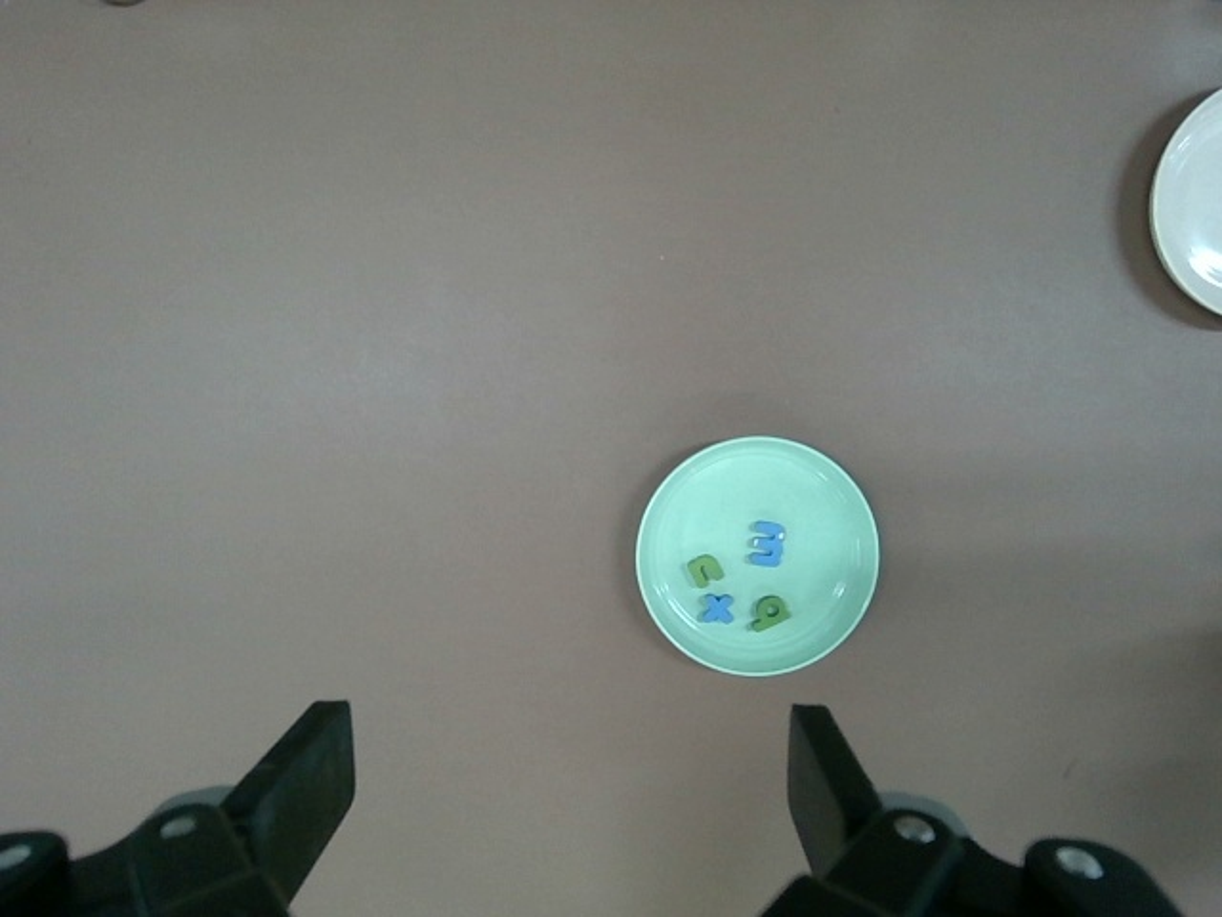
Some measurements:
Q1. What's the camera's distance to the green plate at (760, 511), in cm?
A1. 63 cm

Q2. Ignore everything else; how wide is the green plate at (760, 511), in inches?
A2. 8 in

